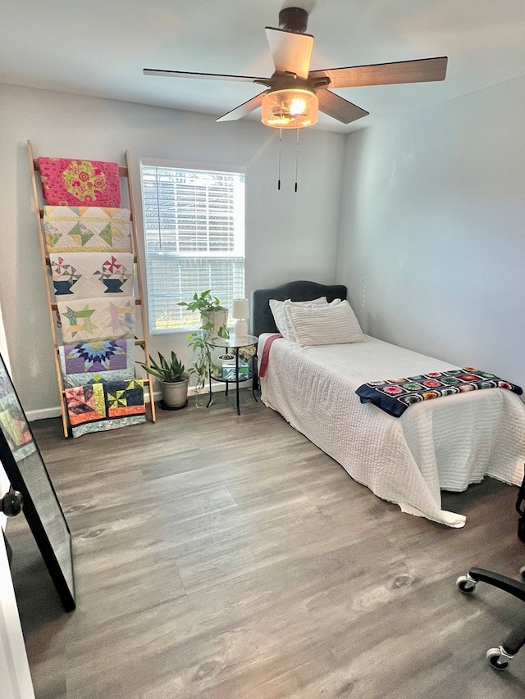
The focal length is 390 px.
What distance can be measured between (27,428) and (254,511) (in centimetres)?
124

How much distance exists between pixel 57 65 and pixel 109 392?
215 cm

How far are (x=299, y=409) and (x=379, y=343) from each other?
967 mm

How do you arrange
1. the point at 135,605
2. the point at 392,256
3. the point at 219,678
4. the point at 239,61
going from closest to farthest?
the point at 219,678 < the point at 135,605 < the point at 239,61 < the point at 392,256

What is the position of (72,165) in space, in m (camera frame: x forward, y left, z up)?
(2.82, 1.37, 1.33)

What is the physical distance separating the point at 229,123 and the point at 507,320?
8.76 feet

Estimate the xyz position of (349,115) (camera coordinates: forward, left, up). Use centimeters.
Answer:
(211, -47, 126)

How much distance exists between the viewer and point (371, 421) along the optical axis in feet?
7.63

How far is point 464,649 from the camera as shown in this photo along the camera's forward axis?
4.86 ft

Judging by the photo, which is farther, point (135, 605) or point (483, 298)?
point (483, 298)

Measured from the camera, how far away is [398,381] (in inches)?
97.7

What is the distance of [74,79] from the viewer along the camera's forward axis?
8.30 ft

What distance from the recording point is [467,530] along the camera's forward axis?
208cm

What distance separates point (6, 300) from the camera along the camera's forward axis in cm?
294

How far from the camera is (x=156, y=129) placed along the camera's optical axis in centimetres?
311

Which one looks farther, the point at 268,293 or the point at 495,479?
the point at 268,293

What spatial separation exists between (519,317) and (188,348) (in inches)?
103

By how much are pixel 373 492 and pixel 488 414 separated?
0.85 meters

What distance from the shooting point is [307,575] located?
1792 mm

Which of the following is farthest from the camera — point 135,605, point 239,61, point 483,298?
point 483,298

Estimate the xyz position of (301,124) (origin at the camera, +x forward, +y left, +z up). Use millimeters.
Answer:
(1940, -193, 1116)

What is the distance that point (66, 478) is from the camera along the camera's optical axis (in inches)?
97.3

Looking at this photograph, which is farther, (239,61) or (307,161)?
(307,161)
